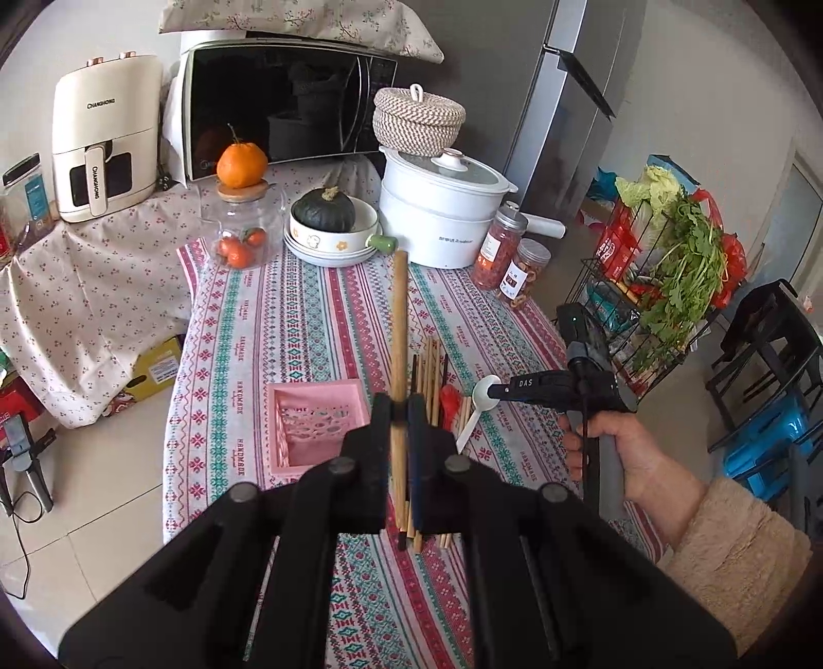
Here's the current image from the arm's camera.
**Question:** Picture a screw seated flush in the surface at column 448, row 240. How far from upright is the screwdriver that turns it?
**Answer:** approx. 87°

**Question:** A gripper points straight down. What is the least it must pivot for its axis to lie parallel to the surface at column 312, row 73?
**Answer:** approx. 5°

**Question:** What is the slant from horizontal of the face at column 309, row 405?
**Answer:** approx. 84°

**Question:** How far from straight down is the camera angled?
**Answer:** approx. 46°

